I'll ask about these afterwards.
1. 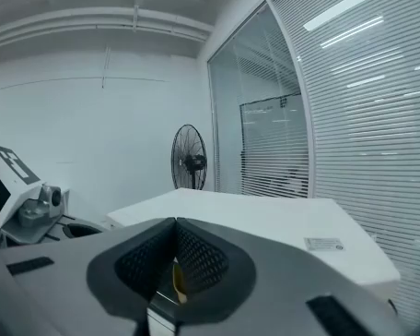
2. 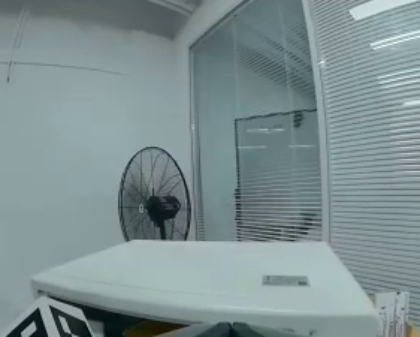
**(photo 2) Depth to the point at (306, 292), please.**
The camera is 0.18 m from the point at (306, 292).

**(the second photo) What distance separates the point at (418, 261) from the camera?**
It's about 0.54 m away.

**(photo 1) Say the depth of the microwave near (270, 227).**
Roughly 0.21 m.

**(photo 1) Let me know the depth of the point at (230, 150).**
Estimated at 1.47 m.

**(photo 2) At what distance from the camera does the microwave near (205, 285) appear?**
Around 0.22 m.

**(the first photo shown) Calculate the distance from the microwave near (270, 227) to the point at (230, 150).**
They're about 1.30 m apart.

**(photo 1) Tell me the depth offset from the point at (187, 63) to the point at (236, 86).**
-0.43 m.

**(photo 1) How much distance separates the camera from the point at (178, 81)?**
1.66 m, roughly.

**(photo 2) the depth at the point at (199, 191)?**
Roughly 1.76 m.

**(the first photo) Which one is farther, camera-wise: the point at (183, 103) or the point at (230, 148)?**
I'd go with the point at (183, 103).

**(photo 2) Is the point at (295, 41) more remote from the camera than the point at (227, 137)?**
no

